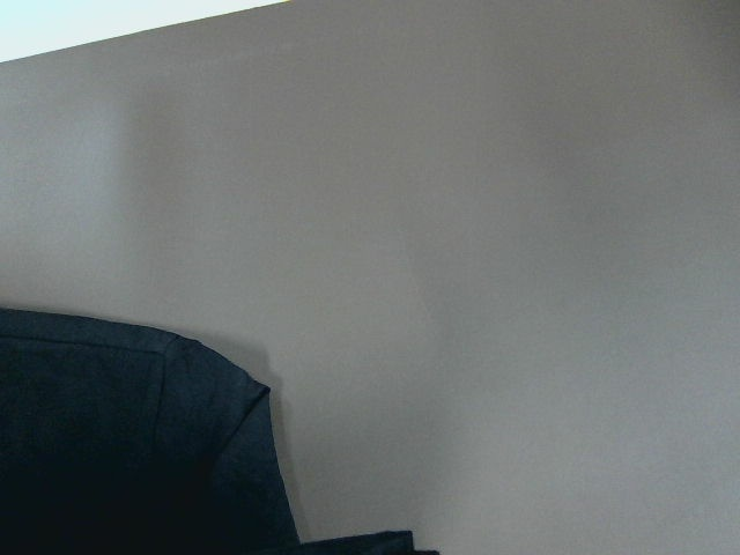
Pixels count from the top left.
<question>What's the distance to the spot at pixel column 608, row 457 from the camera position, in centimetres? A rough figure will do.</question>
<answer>29 cm</answer>
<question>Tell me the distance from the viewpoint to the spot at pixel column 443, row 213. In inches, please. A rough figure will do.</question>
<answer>13 in</answer>
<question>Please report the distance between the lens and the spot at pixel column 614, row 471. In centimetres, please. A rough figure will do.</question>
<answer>29 cm</answer>
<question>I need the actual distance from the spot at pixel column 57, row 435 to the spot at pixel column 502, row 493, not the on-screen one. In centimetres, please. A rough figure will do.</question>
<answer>23 cm</answer>
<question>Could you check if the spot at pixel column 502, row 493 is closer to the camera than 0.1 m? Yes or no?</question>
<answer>no</answer>
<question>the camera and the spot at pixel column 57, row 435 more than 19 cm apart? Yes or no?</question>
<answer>yes</answer>
